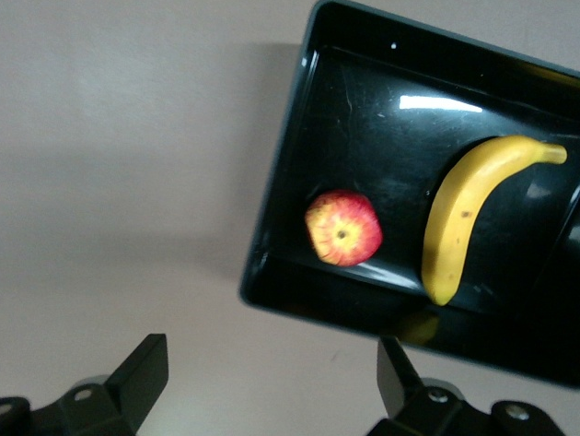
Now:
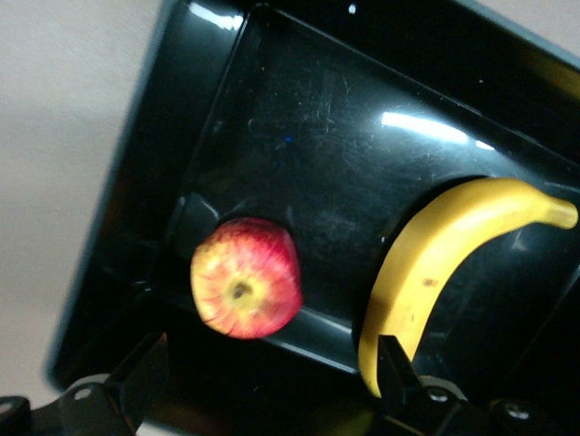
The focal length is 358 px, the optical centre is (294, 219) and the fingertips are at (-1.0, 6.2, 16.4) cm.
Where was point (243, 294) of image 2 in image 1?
[345, 235]
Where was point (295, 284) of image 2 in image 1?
[377, 224]
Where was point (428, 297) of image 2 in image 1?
[467, 225]
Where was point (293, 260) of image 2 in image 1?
[373, 210]
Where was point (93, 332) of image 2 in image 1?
[253, 273]
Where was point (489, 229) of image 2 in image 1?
[502, 172]
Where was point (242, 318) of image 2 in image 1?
[346, 251]
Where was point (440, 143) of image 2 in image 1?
[460, 118]
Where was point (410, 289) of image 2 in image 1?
[453, 221]
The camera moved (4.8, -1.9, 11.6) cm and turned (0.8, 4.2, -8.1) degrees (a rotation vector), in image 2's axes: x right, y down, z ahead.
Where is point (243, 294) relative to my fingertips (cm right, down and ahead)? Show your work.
Same point in image 1: (345, 235)
Lens distortion: small
Corrected for the turn = (345, 235) rotated by (-0.8, -4.2, 8.1) degrees = (315, 245)
Shift in x = 315 - 243 = 72 px
Pixels from centre = 315 - 294 = 21 px
Depth = (focal length * move right - pixels from centre * move ahead) / shift = (358 * 4.8 - 21 * 11.6) / 72 = (1718.4 - 243.6) / 72 = 1474.8 / 72 = 20.5 cm
Right of the camera = (x - centre x) * depth / focal length = (243 - 294) * 20.5 / 358 = -2.9 cm
Down from the camera = (y - centre y) * depth / focal length = (294 - 219) * 20.5 / 358 = 4.3 cm
Offset = (right, down, depth) - fingertips = (-2.9, 4.3, 20.5) - (-1.0, 6.2, 16.4) = (-1.9, -1.9, 4.1) cm
Between the fingers? no
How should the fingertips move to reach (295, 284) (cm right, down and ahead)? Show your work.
Same point in image 1: (377, 224)
Lens distortion: small
Corrected for the turn = (377, 224) rotated by (-0.8, -4.2, 8.1) degrees = (348, 239)
Shift in x = 348 - 295 = 53 px
Pixels from centre = 348 - 294 = 54 px
Depth = (focal length * move right - pixels from centre * move ahead) / shift = (358 * 4.8 - 54 * 11.6) / 53 = (1718.4 - 626.4) / 53 = 1092 / 53 = 20.6 cm
Right of the camera = (x - centre x) * depth / focal length = (295 - 294) * 20.6 / 358 = 0.1 cm
Down from the camera = (y - centre y) * depth / focal length = (284 - 219) * 20.6 / 358 = 3.7 cm
Offset = (right, down, depth) - fingertips = (0.1, 3.7, 20.6) - (-1.0, 6.2, 16.4) = (1.1, -2.5, 4.2) cm
Between the fingers? no
